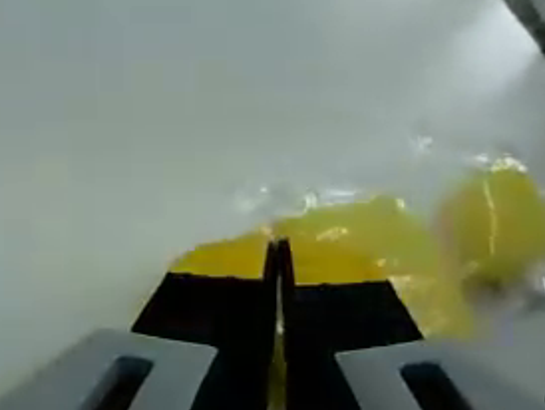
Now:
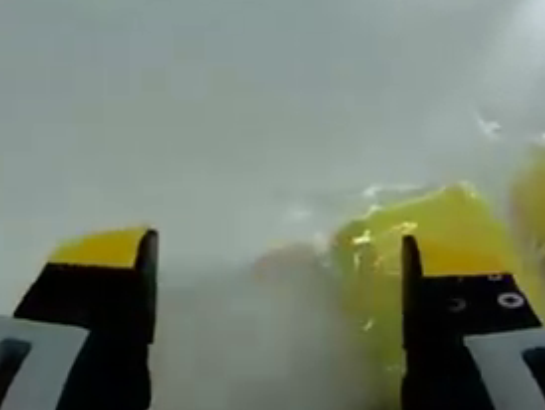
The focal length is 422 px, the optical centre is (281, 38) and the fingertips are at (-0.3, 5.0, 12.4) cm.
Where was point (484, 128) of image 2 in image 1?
[418, 144]
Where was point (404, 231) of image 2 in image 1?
[333, 236]
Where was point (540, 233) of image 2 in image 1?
[464, 251]
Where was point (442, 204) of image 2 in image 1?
[374, 211]
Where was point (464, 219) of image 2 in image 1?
[393, 229]
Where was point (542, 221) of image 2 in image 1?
[467, 240]
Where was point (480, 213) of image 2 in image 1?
[408, 225]
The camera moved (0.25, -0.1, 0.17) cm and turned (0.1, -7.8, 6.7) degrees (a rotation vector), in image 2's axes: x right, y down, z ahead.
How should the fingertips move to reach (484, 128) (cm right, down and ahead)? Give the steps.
Match in image 1: (418, 144)
Lens distortion: too large to triangulate
Estimated depth ≈ 25.5 cm
Right of the camera ≈ 13.6 cm
Down from the camera ≈ 6.0 cm
From the fingertips = (right, down, depth) − fingertips = (13.6, 6.0, 25.5) − (-0.3, 5.0, 12.4) = (13.9, 1.0, 13.1) cm
Between the fingers? no
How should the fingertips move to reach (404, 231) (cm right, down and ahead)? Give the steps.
Match in image 1: (333, 236)
Lens distortion: too large to triangulate
Estimated depth ≈ 13.2 cm
Right of the camera ≈ 4.3 cm
Down from the camera ≈ 6.7 cm
From the fingertips = (right, down, depth) − fingertips = (4.3, 6.7, 13.2) − (-0.3, 5.0, 12.4) = (4.6, 1.7, 0.8) cm
Between the fingers? maybe
